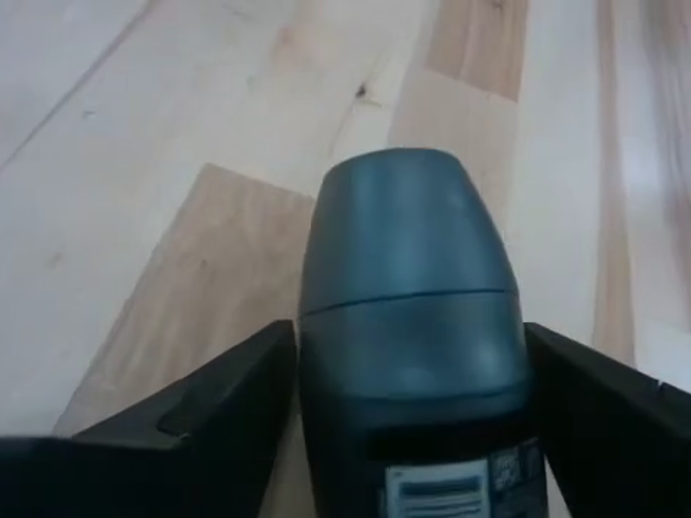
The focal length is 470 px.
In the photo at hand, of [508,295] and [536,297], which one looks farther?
[536,297]

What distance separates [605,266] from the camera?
0.121m

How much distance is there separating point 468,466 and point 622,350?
64mm

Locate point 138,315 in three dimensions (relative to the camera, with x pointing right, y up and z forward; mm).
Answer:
(-41, -11, 94)

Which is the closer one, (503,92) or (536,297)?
(536,297)

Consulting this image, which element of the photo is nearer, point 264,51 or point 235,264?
point 235,264

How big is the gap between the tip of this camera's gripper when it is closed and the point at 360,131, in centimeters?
5.7

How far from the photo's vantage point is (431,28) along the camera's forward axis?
5.80 inches

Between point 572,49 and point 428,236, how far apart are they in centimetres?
11.7

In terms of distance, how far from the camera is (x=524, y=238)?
120 mm

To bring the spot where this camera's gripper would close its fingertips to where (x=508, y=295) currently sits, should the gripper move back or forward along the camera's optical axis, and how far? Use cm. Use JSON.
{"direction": "back", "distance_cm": 2.3}

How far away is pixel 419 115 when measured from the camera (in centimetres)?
13.2

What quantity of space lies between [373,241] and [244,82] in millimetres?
65

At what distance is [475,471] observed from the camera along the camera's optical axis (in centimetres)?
7.1

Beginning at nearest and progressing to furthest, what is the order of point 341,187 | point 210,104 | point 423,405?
1. point 423,405
2. point 341,187
3. point 210,104

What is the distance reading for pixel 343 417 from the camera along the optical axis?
7.8 centimetres

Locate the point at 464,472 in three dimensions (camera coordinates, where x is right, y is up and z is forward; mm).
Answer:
(19, -33, 71)

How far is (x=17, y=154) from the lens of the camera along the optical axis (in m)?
0.105

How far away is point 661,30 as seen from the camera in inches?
6.77

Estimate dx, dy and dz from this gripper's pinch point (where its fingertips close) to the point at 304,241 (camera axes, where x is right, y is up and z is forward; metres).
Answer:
(-0.025, 0.024, 0.001)

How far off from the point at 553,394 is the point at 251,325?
61mm

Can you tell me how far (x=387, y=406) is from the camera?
0.075 metres

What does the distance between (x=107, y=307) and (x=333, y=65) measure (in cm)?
8.7

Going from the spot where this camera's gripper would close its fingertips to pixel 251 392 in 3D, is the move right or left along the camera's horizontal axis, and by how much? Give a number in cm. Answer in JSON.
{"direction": "left", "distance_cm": 3.1}

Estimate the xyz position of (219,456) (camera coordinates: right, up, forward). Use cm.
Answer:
(-1.7, -2.8, 6.5)

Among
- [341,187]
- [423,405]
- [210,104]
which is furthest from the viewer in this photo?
[210,104]

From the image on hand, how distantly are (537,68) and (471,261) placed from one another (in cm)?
9.8
